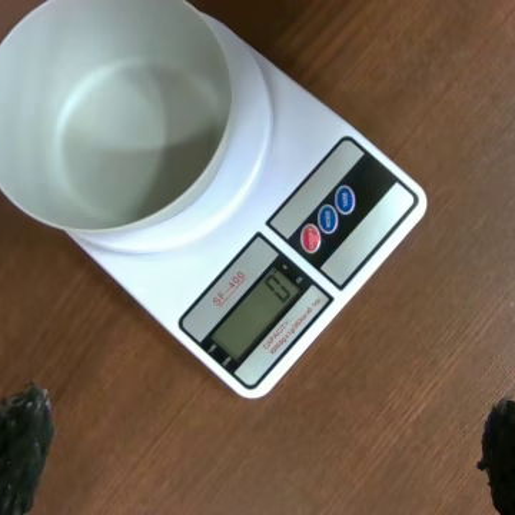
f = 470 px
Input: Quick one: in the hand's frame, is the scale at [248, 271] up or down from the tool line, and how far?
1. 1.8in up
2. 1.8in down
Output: 2
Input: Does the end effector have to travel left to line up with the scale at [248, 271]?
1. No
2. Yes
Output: 2
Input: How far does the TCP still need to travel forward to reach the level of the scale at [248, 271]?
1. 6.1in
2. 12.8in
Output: 1
